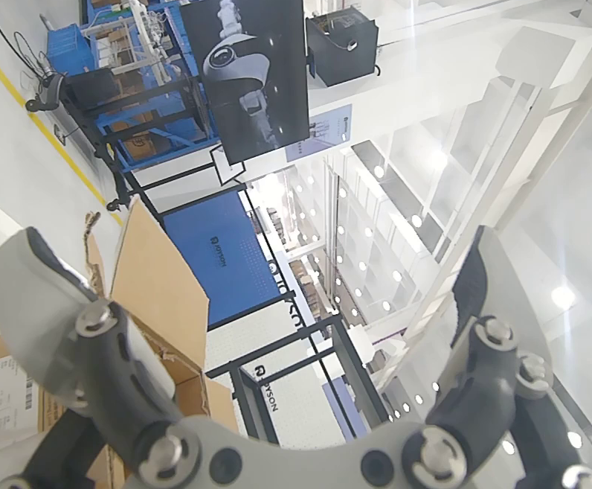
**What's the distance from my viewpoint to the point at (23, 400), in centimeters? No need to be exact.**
The point at (23, 400) sits about 28 cm away.

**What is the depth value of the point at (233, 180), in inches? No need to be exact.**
It's roughly 139 in from the lens.

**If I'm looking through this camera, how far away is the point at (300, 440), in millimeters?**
Somewhere near 2879 mm.

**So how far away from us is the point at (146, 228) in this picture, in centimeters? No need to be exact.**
About 40 cm.

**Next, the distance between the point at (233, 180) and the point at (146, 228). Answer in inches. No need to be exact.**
I get 127 in.

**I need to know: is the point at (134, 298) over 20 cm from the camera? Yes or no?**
yes

